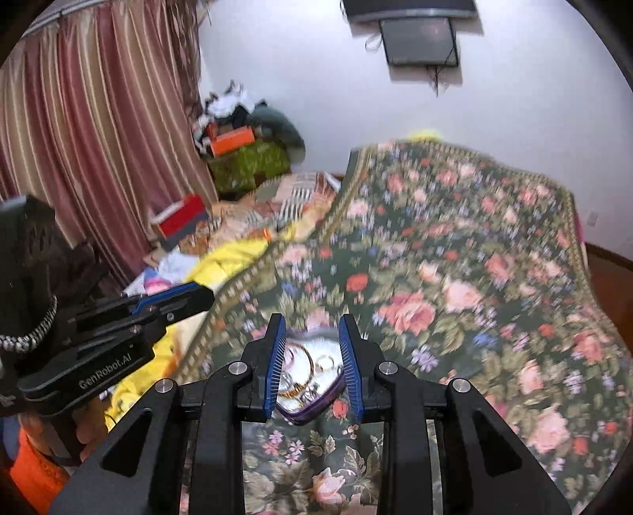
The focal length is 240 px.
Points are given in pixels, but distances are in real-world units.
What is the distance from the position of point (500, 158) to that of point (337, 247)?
4.423ft

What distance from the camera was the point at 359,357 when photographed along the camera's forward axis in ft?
0.279

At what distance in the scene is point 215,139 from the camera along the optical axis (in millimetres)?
1363

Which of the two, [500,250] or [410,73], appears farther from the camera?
[410,73]

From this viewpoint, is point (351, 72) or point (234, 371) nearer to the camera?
point (234, 371)

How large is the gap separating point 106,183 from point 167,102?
0.740m

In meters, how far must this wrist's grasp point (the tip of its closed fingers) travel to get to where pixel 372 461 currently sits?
0.155

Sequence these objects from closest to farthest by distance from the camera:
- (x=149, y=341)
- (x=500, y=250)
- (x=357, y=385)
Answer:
1. (x=357, y=385)
2. (x=149, y=341)
3. (x=500, y=250)

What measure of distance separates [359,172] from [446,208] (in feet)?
0.859

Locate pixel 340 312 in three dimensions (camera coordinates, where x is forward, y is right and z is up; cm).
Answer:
(29.0, 3.9, -6.0)

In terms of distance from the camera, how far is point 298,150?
171.8cm

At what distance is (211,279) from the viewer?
48.3 centimetres

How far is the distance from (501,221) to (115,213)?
1.919 meters

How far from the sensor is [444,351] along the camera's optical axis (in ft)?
0.679

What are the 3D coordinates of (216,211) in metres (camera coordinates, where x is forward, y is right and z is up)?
(1.003, -0.401, 0.220)

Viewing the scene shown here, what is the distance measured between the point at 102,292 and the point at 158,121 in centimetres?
127.7

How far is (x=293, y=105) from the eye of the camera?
147.1 centimetres

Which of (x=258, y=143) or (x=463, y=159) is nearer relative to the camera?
(x=463, y=159)

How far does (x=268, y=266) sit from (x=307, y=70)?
1514mm

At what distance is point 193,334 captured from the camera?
14.09 inches

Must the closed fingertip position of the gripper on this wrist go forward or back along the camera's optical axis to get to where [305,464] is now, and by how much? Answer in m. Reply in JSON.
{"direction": "forward", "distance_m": 0.040}

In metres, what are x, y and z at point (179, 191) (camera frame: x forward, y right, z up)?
(1.583, -0.959, 0.524)

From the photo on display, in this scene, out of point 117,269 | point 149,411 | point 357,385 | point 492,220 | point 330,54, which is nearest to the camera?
point 149,411

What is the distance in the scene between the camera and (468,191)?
52.8 centimetres

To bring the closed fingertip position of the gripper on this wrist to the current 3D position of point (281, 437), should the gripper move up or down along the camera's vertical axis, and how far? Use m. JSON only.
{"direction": "down", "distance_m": 0.134}

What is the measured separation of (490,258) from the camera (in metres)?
0.327

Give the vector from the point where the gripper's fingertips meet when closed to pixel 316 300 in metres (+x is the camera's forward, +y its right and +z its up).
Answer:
(0.189, 0.009, -0.013)
